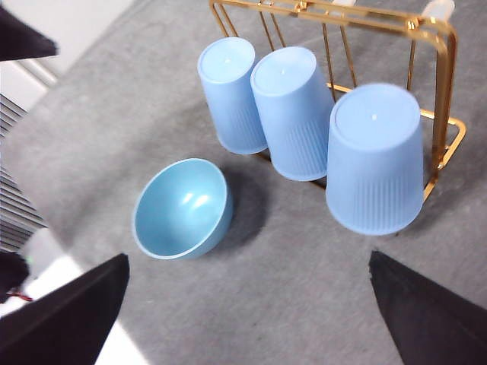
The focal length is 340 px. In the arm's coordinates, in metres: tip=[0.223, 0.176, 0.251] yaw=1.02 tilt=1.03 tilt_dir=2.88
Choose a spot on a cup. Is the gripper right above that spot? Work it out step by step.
Cup: pixel (227, 61)
Going straight down, the gripper lands at: (361, 353)
Gap right in the image ≈ -0.057 m
Gap up in the image ≈ 0.227 m
Image right, in the arm's axes = (cos(yaw), sin(yaw)) = (cos(1.02), sin(1.02)) = (0.523, 0.852)
Image up, in the arm's axes = (-sin(yaw), cos(yaw)) = (-0.852, 0.523)
Move = gap right × image right + gap up × image up = -0.057 × (0.523, 0.852) + 0.227 × (-0.852, 0.523) = (-0.223, 0.070) m
Target = tip + move = (0.223, 0.176) + (-0.223, 0.070) = (0.000, 0.246) m
Distance to move = √((-0.223)² + 0.070²) = 0.234 m
Lined up (within 0.02 m)? 0.234 ≥ 0.02, so no
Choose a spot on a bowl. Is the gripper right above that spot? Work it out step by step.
Bowl: pixel (183, 212)
Going straight down, the gripper lands at: (361, 353)
Gap right in the image ≈ -0.182 m
Gap up in the image ≈ 0.161 m
Image right, in the arm's axes = (cos(yaw), sin(yaw)) = (cos(1.02), sin(1.02)) = (0.523, 0.852)
Image up, in the arm's axes = (-sin(yaw), cos(yaw)) = (-0.852, 0.523)
Move = gap right × image right + gap up × image up = -0.182 × (0.523, 0.852) + 0.161 × (-0.852, 0.523) = (-0.232, -0.071) m
Target = tip + move = (0.223, 0.176) + (-0.232, -0.071) = (-0.009, 0.105) m
Distance to move = √((-0.232)² + (-0.071)²) = 0.243 m
Lined up (within 0.02 m)? 0.243 ≥ 0.02, so no
